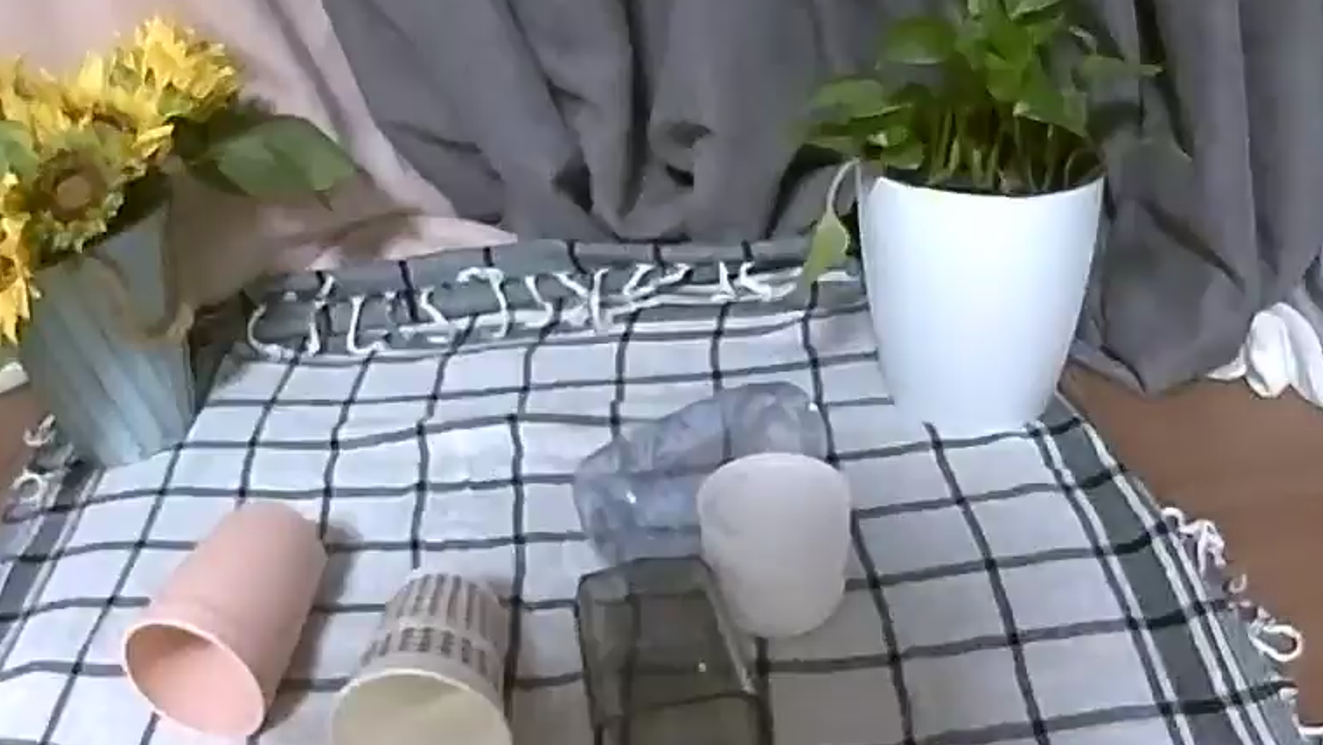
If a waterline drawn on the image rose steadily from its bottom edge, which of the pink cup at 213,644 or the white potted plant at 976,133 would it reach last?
the white potted plant
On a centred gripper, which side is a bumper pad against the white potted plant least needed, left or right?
left
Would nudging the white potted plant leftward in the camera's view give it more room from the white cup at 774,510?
no
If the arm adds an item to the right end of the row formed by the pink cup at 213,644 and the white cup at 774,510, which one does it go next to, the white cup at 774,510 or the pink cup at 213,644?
the white cup
